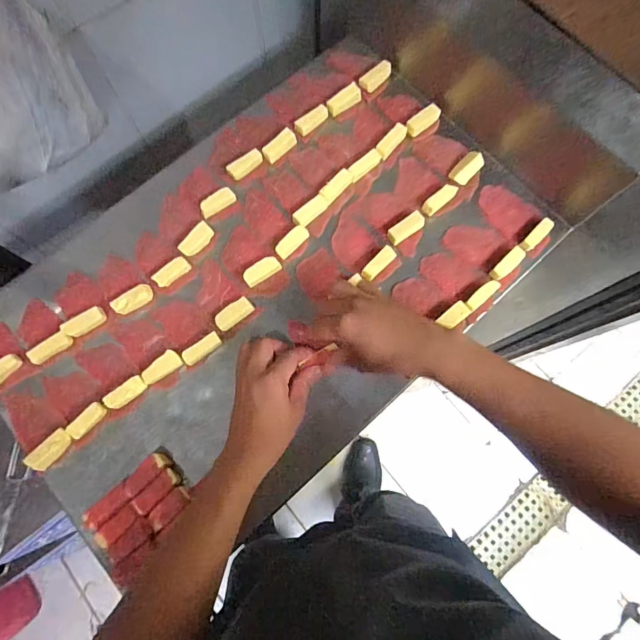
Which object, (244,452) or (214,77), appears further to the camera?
(214,77)

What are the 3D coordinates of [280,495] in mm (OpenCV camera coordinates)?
(-45, 200, 471)

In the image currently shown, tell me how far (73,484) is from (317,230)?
1.352ft

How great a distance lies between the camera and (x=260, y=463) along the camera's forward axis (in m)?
0.40

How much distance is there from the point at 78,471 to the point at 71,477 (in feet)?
0.03

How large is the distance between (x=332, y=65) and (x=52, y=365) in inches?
21.92

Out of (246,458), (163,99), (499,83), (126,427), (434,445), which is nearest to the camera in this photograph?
(246,458)

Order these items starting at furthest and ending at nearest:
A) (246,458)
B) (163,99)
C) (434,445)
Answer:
(434,445), (163,99), (246,458)

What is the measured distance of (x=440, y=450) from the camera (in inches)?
53.15

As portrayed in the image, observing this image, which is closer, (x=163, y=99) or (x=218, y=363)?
(x=218, y=363)

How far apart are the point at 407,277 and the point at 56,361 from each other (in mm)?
439

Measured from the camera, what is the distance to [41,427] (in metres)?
0.48

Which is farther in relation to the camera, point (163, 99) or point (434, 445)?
point (434, 445)

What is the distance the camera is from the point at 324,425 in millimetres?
488

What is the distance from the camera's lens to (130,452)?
0.47 meters

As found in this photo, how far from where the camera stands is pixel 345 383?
491 mm

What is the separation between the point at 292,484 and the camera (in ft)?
1.56

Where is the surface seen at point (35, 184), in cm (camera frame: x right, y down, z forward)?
(-51.5, -24.5, 74.7)

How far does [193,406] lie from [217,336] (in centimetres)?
8.6

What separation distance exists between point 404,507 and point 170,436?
389 millimetres

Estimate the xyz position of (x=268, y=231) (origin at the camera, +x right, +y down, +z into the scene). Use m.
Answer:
(-0.068, -0.116, 0.544)

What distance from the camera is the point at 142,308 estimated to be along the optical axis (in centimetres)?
51.1

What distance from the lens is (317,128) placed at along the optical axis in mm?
575
